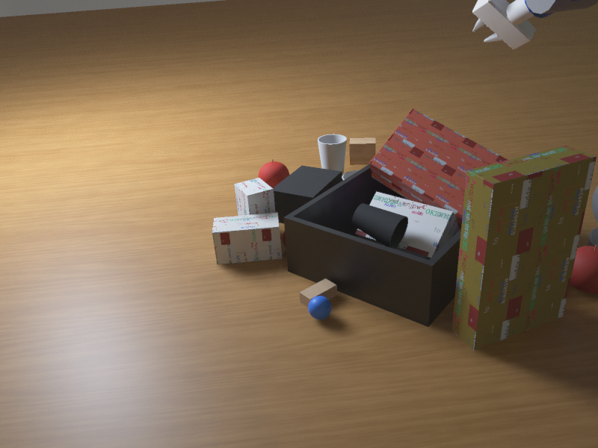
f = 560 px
**quick q: the cup seen at <380, 224> under 2 m from the cam?**
yes

**How far do you reckon the spot at pixel <307, 210> is from the spot at pixel <525, 76>, in metres?**
about 1.58 m

**Estimate, in the real 3D scene, the distance from the cup seen at <380, 224> to the block seen at <362, 151>. (in metres)**
about 0.56 m

**what's the gap in depth from the box seen at <519, 243> to the spot at pixel <253, 86>
(in metres)**
about 1.55 m

**which one closer to camera, the block seen at <362, 151> or the spot at pixel <525, 76>?**
the block seen at <362, 151>

**Quick one: the spot at pixel <265, 219> or the spot at pixel <563, 138>, which is farther out from the camera?**
the spot at pixel <563, 138>

